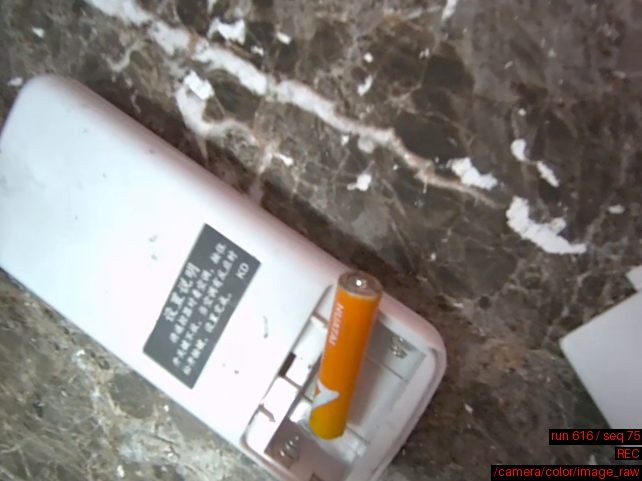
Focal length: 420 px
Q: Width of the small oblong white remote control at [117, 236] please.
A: Looks like 53 mm.
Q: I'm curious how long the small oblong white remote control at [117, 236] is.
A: It's 131 mm long.
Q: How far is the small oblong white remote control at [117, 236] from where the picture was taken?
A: The camera is 108 mm from the small oblong white remote control at [117, 236].
